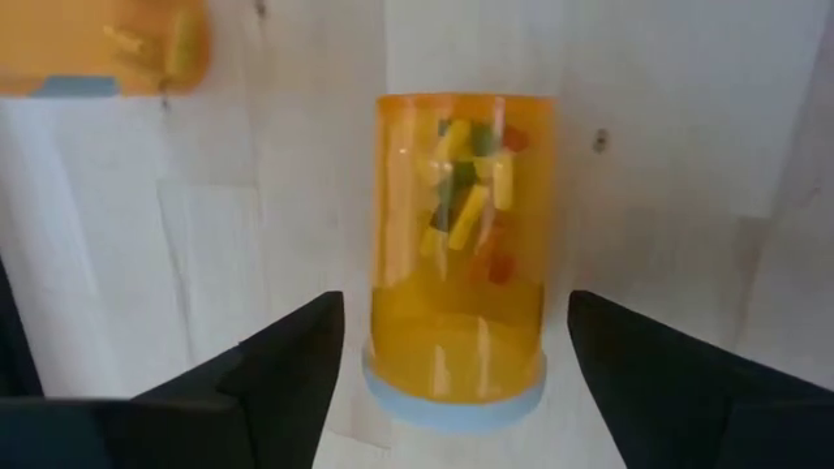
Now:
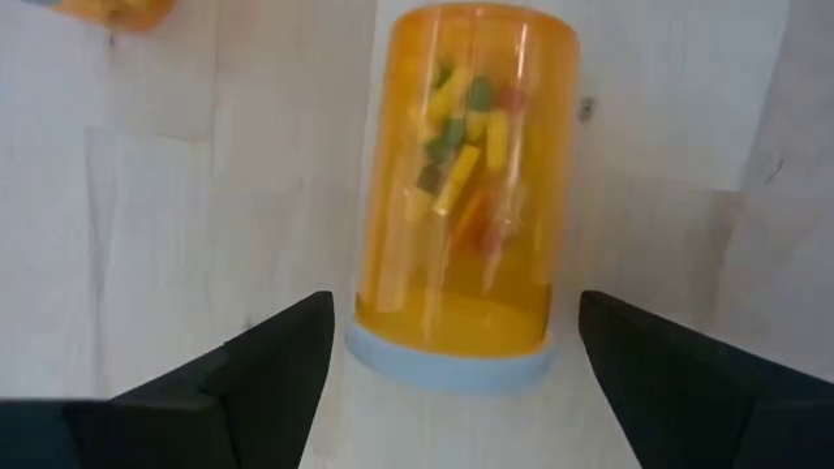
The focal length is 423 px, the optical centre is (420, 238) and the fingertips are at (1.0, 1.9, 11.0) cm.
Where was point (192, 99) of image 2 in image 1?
[236, 150]
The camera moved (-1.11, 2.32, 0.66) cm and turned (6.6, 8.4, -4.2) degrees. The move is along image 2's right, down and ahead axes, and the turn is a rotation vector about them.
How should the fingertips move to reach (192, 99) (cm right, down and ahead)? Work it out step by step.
In image 1: (236, 150)
Lens distortion: small
With the camera's turn undone = (236, 150) rotated by (-6.6, -8.4, 4.2) degrees = (167, 179)
Parallax in y = 179 - 99 = 80 px
Pixels from centre = 179 - 238 = -59 px
Depth = (focal length × move down - pixels from centre × move ahead) / parallax = (423 × 2.32 - (-59) × 0.66) / 80 = (981.36 - (-38.94)) / 80 = 1020.3 / 80 = 12.8 cm
Right of the camera = (x - centre x) × depth / focal length = (192 - 420) × 12.8 / 423 = -6.9 cm
Down from the camera = (y - centre y) × depth / focal length = (99 - 238) × 12.8 / 423 = -4.2 cm
From the fingertips = (right, down, depth) - fingertips = (-6.9, -4.2, 12.8) - (1.0, 1.9, 11.0) = (-7.9, -6.1, 1.8) cm
If I closed now, would that point be between the fingertips? no
